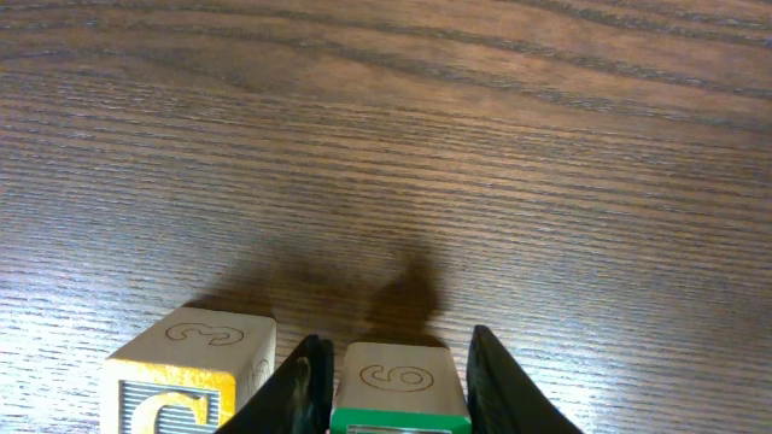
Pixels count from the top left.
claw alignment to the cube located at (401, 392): 0.4 cm to the right; 0.1 cm down
